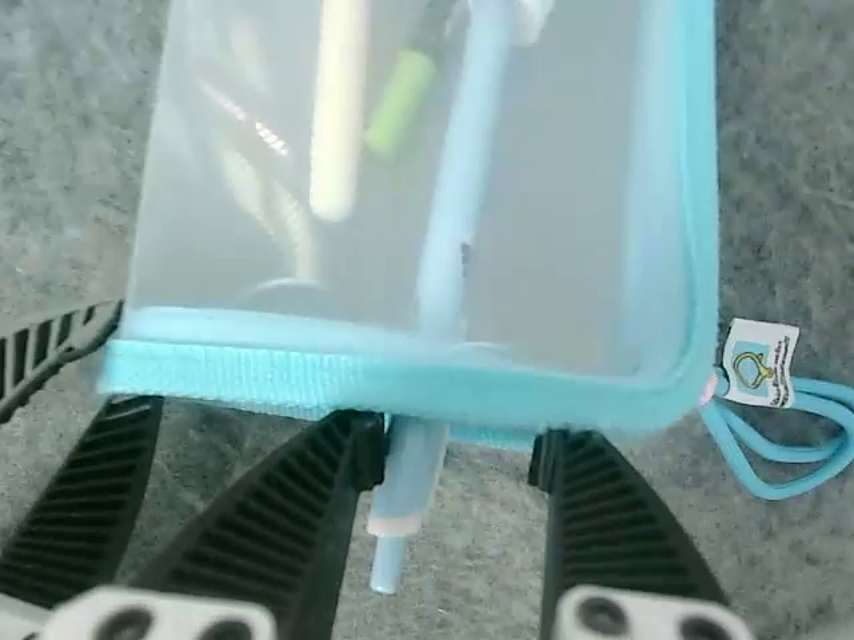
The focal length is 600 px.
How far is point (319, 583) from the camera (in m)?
0.09
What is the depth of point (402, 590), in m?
0.25
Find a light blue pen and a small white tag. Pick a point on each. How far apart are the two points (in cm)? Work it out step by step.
Light blue pen: pixel (407, 494), depth: about 13.0 cm
Small white tag: pixel (758, 363), depth: about 22.3 cm
Difference in the image plane: about 12.6 cm
Depth difference = 22.3 - 13.0 = 9.3 cm
Straight-line distance = sqrt(difference in the image plane^2 + depth difference^2) = sqrt(12.6^2 + 9.3^2) = 15.7 cm
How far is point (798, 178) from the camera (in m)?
0.21
